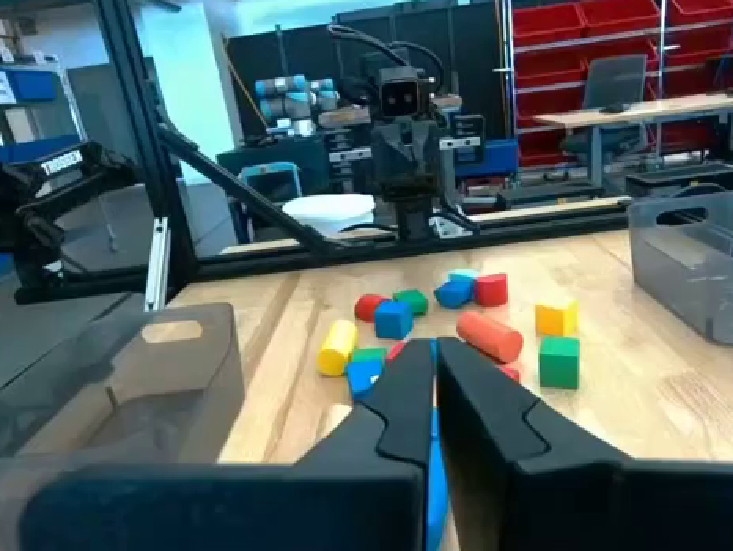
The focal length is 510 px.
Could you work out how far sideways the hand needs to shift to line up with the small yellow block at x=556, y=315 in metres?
right by 0.149 m
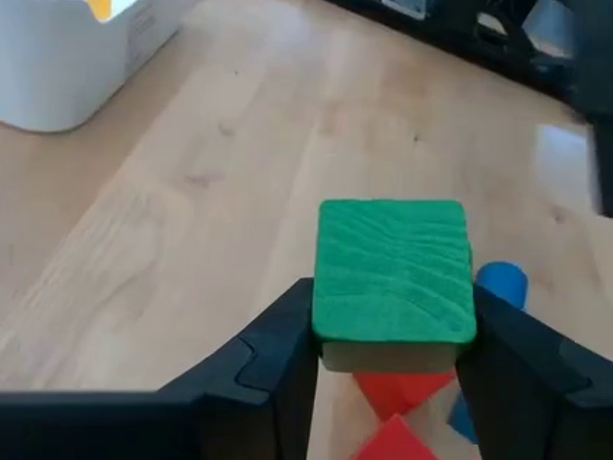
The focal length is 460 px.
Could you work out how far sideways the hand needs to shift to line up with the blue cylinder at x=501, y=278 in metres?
right by 0.080 m
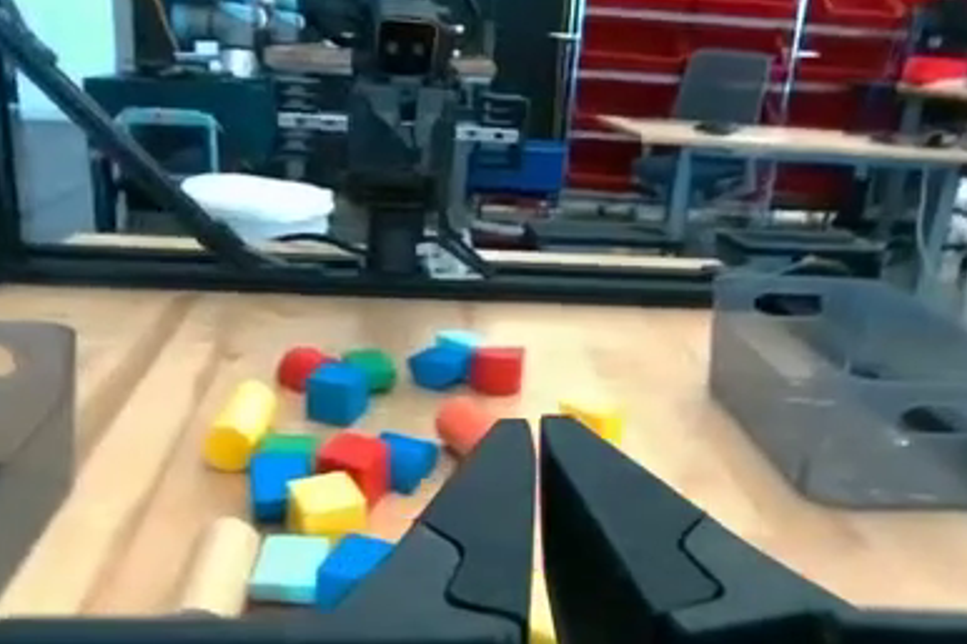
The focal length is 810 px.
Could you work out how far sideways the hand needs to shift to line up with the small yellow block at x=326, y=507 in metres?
left by 0.067 m
